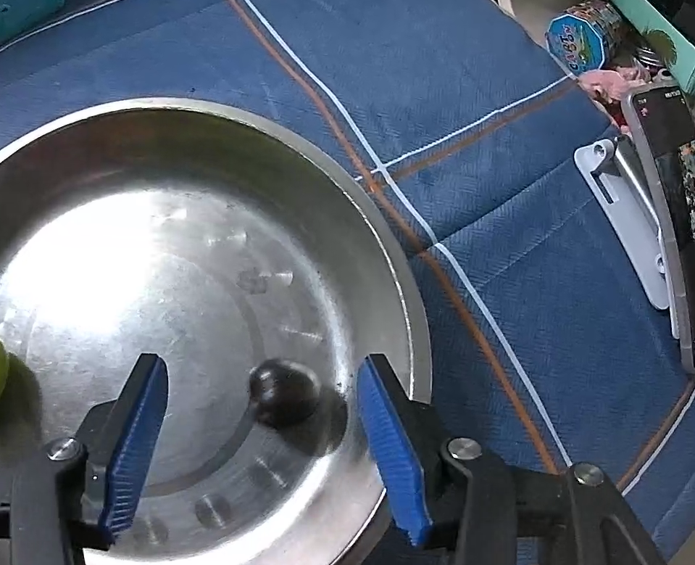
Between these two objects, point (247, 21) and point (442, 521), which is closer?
point (442, 521)

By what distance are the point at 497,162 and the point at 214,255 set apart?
0.526 ft

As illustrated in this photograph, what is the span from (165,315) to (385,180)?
12.3cm

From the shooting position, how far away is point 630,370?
20.6 centimetres

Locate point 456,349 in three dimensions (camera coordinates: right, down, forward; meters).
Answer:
(0.049, 0.030, 0.195)

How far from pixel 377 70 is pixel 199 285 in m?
0.163

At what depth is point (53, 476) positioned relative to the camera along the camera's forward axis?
0.198 feet

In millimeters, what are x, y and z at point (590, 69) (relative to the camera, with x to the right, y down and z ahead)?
(202, -159, 286)

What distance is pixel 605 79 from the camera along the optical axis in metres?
0.269

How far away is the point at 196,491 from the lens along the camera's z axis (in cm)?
15.9

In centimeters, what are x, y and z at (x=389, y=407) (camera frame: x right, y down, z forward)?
(1.0, 2.8, 9.9)

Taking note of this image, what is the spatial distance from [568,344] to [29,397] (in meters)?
0.257

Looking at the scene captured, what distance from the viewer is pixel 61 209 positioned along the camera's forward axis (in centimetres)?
18.1

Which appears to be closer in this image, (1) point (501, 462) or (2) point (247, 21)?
(1) point (501, 462)

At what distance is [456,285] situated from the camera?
0.673 ft

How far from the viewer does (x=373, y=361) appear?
11.7 cm

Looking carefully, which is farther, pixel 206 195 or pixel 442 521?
pixel 206 195

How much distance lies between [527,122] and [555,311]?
0.390 feet

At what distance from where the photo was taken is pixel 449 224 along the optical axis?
0.707 ft

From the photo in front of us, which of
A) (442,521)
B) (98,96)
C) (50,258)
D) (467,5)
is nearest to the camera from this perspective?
(442,521)

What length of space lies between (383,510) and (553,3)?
0.407 metres

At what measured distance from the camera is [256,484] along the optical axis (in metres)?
0.164

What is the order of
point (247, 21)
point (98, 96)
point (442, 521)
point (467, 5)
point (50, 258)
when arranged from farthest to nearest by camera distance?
point (467, 5), point (247, 21), point (98, 96), point (50, 258), point (442, 521)
